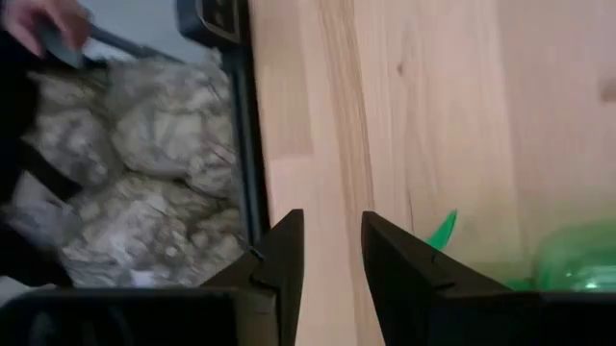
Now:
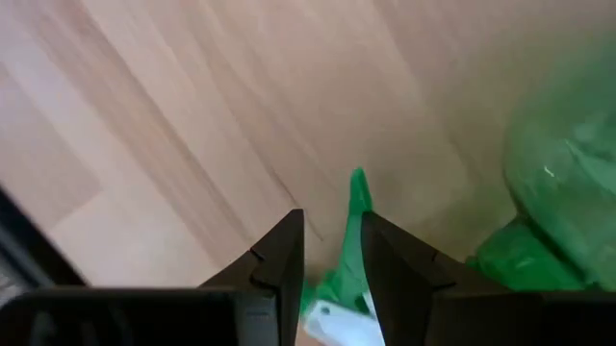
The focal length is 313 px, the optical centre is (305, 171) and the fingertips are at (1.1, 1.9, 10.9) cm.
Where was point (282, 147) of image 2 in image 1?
[420, 178]
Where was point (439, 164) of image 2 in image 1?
[505, 231]
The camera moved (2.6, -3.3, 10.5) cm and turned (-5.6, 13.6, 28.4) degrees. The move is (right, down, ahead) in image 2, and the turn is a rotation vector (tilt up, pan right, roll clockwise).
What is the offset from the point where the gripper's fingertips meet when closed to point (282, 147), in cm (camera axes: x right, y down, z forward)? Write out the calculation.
Match in image 1: (420, 178)
Lens distortion: small
With the camera's turn undone = (420, 178) rotated by (5.6, -13.6, -28.4) degrees = (327, 113)
Parallax in x = 327 − 282 = 45 px
Pixels from centre = 327 − 305 = 22 px
Depth = (focal length × move right − pixels from centre × move ahead) / parallax = (313 × 2.6 − 22 × 10.5) / 45 = (813.8 − 231) / 45 = 582.8 / 45 = 13.0 cm
Right of the camera = (x − centre x) × depth / focal length = (282 − 305) × 13.0 / 313 = -1.0 cm
Down from the camera = (y − centre y) × depth / focal length = (147 − 171) × 13.0 / 313 = -1.0 cm
Offset = (right, down, depth) − fingertips = (-1.0, -1.0, 13.0) − (1.1, 1.9, 10.9) = (-2.1, -2.9, 2.1) cm
Between the fingers? no
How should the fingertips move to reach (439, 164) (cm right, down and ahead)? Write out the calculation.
Match in image 1: (505, 231)
Lens distortion: small
With the camera's turn undone = (505, 231) rotated by (5.6, -13.6, -28.4) degrees = (412, 122)
Parallax in y = 122 − 164 = -42 px
Pixels from centre = 122 − 171 = -49 px
Depth = (focal length × move down − pixels from centre × move ahead) / parallax = (313 × (-3.3) − (-49) × 10.5) / (-42) = (-1032.9 − (-514.5)) / (-42) = -518.4 / (-42) = 12.3 cm
Right of the camera = (x − centre x) × depth / focal length = (439 − 305) × 12.3 / 313 = 5.3 cm
Down from the camera = (y − centre y) × depth / focal length = (164 − 171) × 12.3 / 313 = -0.3 cm
Offset = (right, down, depth) − fingertips = (5.3, -0.3, 12.3) − (1.1, 1.9, 10.9) = (4.2, -2.2, 1.4) cm
Between the fingers? no
